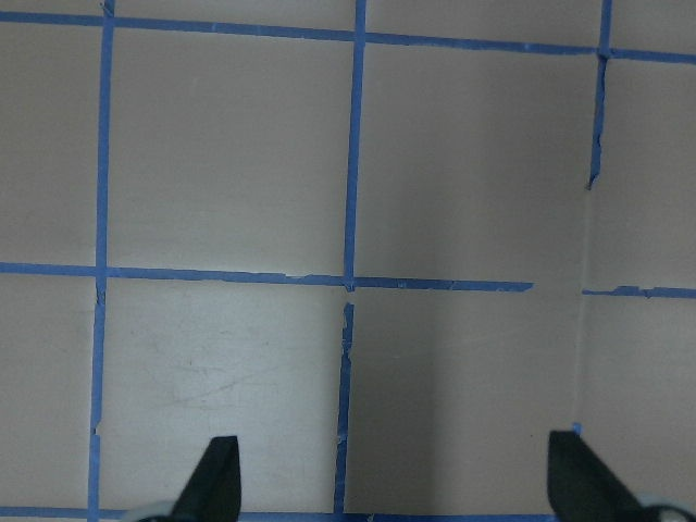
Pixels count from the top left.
As seen in the photo, which lies farther from the camera: the spot at pixel column 572, row 447 or the spot at pixel column 650, row 426?
(A) the spot at pixel column 650, row 426
(B) the spot at pixel column 572, row 447
Answer: A
Quick one: depth of the spot at pixel column 393, row 204?
(A) 110.0 cm
(B) 10.4 cm
(C) 50.1 cm
(D) 22.8 cm
Answer: C
How far does the spot at pixel column 64, row 125 lie from the point of view of this shot?
(A) 24.9 cm
(B) 48.1 cm
(C) 92.8 cm
(D) 178.9 cm
Answer: B
Compute the depth of the spot at pixel column 514, row 179 in camera coordinates.
(A) 26.0 cm
(B) 50.6 cm
Answer: B
So how far away from us is the spot at pixel column 452, row 308 in this picture?
(A) 24.8 cm
(B) 50.8 cm
Answer: B
depth of the spot at pixel column 654, row 135
(A) 75.0 cm
(B) 110.0 cm
(C) 51.2 cm
(D) 34.9 cm
Answer: C
